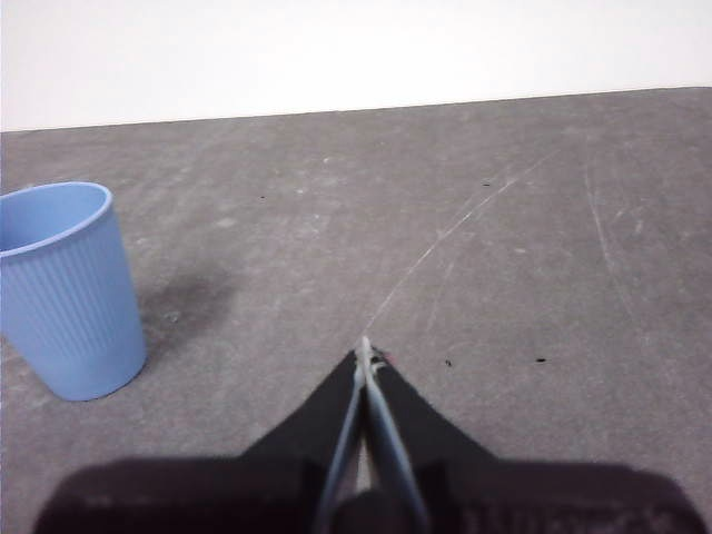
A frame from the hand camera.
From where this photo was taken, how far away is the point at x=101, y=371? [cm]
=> Roughly 28.5 centimeters from the viewpoint.
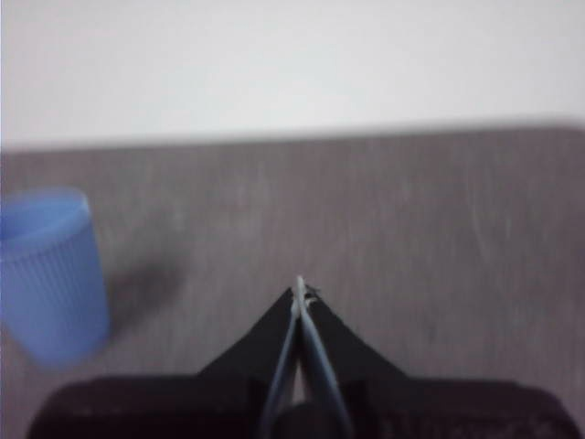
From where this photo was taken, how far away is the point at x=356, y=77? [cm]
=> Roughly 69.1 centimeters from the viewpoint.
